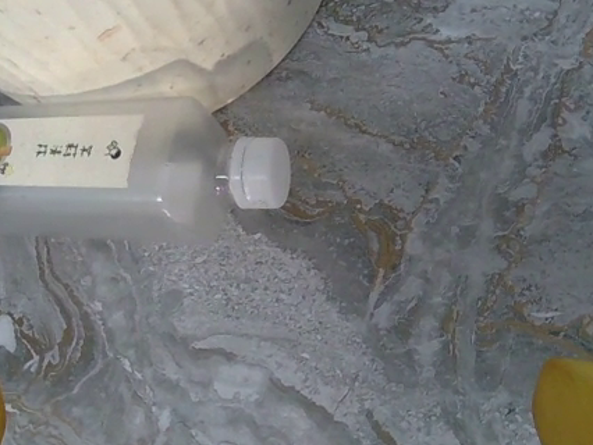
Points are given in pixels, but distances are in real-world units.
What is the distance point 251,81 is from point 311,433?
166 millimetres

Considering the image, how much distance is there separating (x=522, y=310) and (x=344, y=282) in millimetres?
69

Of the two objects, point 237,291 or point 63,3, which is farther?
point 237,291

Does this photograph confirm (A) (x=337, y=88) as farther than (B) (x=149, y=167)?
Yes

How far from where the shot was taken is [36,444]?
0.816 ft

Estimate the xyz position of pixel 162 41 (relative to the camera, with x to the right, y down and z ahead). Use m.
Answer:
(-0.056, -0.076, 0.219)

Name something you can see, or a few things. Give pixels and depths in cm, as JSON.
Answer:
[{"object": "whitish bottle", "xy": [66, 173], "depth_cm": 22.1}]

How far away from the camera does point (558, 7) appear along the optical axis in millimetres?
249

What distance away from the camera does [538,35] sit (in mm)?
248

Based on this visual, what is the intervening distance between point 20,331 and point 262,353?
13.0cm

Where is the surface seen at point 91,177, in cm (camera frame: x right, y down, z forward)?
(-8.4, -1.8, 21.7)

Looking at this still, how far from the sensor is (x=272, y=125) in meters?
0.269

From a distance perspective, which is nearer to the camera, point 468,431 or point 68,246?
point 468,431

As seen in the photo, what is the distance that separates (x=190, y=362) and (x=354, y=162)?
116 millimetres

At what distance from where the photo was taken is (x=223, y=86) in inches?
10.36

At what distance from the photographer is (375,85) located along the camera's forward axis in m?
0.261

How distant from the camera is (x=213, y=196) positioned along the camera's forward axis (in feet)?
0.732

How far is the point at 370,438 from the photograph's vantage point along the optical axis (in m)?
0.214
